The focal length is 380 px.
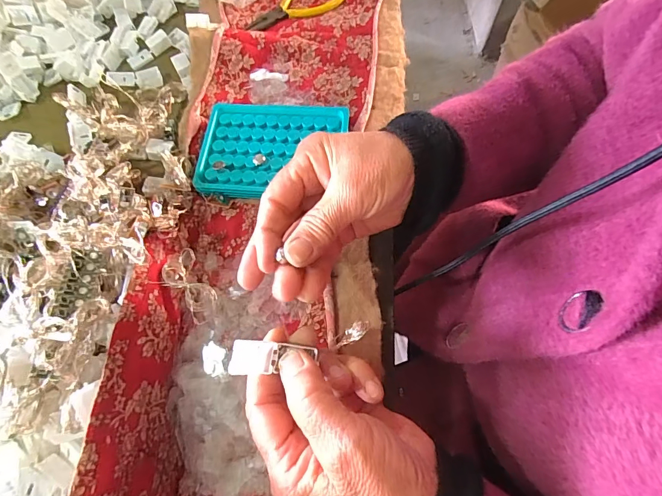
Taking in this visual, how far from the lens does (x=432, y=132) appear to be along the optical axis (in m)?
0.24

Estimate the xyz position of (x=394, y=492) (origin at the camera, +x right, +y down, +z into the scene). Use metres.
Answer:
(0.030, 0.118, 0.185)

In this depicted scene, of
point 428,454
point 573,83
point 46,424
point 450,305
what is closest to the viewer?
point 428,454

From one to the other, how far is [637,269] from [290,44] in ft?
1.24

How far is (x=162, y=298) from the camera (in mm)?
288

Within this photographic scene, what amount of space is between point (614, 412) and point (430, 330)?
175 mm

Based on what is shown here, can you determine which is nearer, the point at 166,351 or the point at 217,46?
the point at 166,351

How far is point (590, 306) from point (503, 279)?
77 mm

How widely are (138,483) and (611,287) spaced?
300mm

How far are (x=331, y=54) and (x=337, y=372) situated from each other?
340mm

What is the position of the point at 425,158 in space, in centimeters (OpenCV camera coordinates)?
(5.8, -5.5, 23.7)

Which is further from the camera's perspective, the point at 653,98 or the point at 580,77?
the point at 580,77

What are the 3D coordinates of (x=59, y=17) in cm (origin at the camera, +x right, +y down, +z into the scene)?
(-30.7, -26.1, 42.2)

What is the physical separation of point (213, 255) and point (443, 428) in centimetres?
26.4

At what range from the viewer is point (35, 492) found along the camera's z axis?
0.24 metres

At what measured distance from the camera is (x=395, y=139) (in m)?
0.24

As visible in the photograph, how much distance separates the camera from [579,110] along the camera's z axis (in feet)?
0.94

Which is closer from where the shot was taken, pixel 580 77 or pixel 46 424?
pixel 46 424

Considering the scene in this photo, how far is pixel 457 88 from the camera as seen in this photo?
1334mm

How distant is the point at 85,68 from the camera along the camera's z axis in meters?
0.42

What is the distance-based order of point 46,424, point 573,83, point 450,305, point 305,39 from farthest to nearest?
point 305,39 → point 450,305 → point 573,83 → point 46,424

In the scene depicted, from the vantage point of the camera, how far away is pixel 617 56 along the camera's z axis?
27.7cm

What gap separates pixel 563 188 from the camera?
26.7cm
